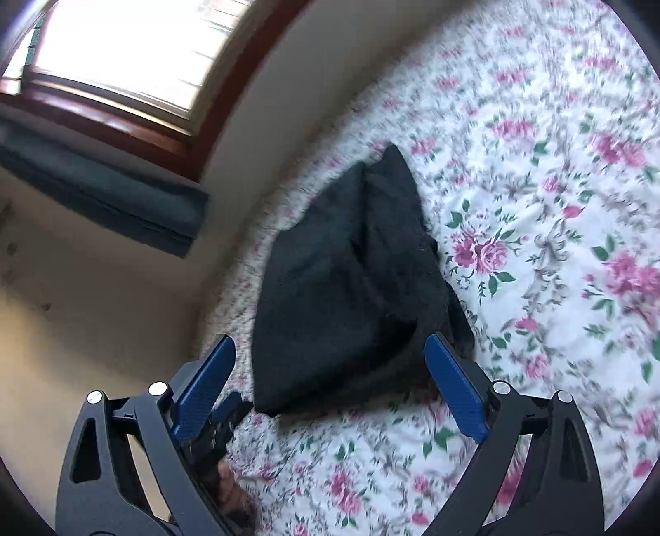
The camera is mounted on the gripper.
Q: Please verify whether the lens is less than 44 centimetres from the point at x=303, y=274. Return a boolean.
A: true
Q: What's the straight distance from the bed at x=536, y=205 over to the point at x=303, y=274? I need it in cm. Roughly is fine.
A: 25
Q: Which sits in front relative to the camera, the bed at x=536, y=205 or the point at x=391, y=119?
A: bed at x=536, y=205
